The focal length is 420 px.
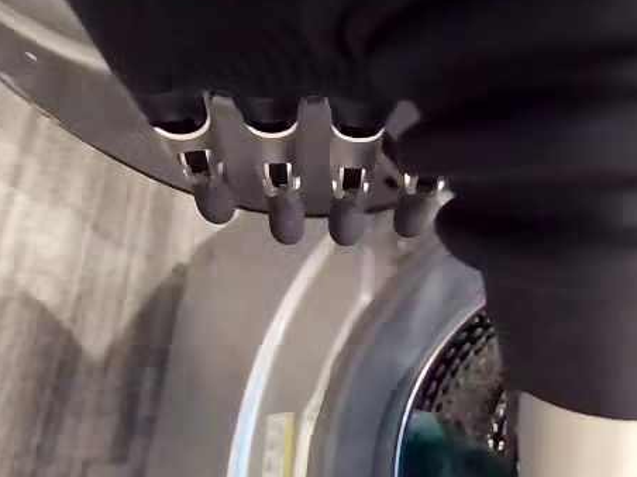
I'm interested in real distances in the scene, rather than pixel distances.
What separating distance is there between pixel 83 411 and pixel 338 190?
0.404 meters

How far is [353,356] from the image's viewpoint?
0.268 meters

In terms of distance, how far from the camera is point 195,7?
71mm

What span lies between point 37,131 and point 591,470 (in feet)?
1.842

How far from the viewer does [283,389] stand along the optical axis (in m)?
0.301

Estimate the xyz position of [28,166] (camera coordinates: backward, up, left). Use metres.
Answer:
(-0.475, 0.069, 0.289)

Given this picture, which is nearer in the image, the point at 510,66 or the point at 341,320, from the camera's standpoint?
the point at 510,66

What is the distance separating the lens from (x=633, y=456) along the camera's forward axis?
7.7 cm

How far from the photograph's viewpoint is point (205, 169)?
0.148 meters

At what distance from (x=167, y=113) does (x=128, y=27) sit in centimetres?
3.9

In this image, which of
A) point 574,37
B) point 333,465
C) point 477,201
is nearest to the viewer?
point 574,37

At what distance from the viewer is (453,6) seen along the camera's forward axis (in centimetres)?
5.3

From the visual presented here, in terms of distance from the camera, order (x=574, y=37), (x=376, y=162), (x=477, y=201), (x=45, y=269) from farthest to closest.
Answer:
(x=45, y=269) → (x=376, y=162) → (x=477, y=201) → (x=574, y=37)

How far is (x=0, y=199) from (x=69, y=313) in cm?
12.4

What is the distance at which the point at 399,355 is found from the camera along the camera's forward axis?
10.77 inches

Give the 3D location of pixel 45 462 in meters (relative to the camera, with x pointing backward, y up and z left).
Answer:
(-0.394, -0.205, 0.247)

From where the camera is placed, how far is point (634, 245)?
0.053m

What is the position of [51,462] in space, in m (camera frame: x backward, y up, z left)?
(-0.396, -0.206, 0.243)

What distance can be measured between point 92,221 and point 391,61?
1.644 feet

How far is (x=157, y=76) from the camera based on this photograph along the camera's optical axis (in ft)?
0.293

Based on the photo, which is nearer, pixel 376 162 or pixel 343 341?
pixel 376 162

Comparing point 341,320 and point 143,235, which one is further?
point 143,235

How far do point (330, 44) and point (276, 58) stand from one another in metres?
0.011
